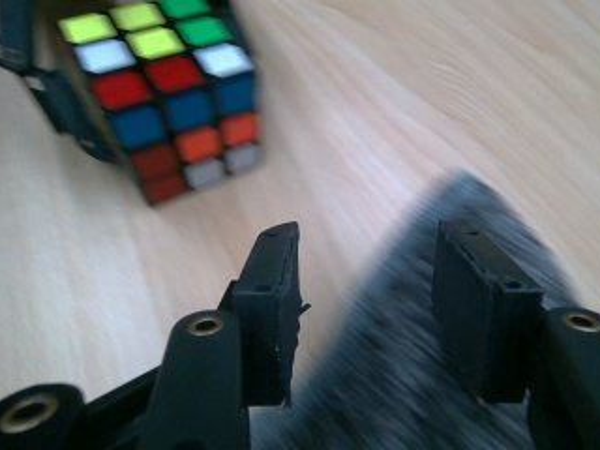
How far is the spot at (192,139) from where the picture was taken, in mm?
166 millimetres

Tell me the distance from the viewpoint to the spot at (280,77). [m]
0.233 metres

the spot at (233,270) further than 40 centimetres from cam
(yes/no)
No

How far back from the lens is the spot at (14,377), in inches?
5.9 inches

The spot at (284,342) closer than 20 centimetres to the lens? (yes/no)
Yes

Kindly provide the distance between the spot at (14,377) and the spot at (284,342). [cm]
12.5 centimetres

